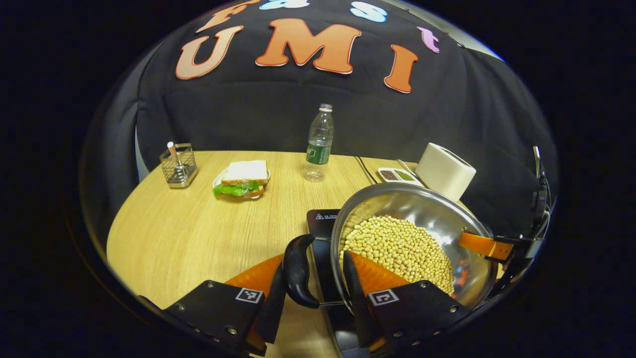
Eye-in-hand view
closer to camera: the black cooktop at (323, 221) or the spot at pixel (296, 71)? the black cooktop at (323, 221)
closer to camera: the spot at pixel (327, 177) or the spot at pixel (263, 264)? the spot at pixel (263, 264)
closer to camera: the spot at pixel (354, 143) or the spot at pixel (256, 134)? the spot at pixel (256, 134)
